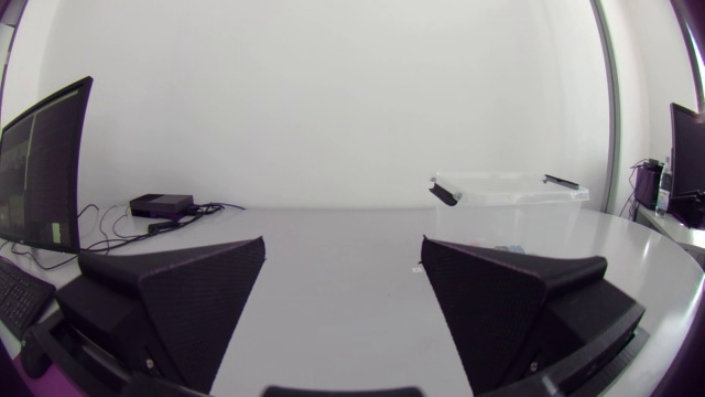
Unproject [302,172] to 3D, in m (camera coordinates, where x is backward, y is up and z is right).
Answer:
(-0.789, 0.023, -0.127)

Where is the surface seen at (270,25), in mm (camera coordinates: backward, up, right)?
(-693, 511, -238)

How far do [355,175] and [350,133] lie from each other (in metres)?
0.133

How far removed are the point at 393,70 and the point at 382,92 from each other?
0.083 metres

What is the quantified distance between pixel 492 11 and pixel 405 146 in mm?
668

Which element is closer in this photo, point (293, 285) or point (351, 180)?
point (293, 285)

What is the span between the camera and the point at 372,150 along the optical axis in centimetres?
77.6

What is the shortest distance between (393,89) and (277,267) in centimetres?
60.8

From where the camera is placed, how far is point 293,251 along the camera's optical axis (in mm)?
517

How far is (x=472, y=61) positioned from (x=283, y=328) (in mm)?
915

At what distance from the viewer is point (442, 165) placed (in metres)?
0.785

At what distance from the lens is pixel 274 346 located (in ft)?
0.830

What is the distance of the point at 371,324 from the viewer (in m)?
0.298

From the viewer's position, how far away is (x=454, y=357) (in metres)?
0.220

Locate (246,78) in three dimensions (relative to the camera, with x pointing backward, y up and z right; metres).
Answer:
(-0.728, 0.330, -0.314)

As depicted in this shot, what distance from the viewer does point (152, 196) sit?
71.6 centimetres

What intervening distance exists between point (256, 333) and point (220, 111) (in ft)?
2.317

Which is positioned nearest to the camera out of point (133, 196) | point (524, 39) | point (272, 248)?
point (272, 248)

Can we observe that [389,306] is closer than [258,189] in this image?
Yes

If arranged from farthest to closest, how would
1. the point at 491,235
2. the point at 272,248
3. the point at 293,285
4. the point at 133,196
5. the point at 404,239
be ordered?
the point at 133,196, the point at 404,239, the point at 272,248, the point at 293,285, the point at 491,235

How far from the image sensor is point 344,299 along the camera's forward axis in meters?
0.357

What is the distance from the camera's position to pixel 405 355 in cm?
23.7

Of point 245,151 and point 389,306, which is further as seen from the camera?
point 245,151
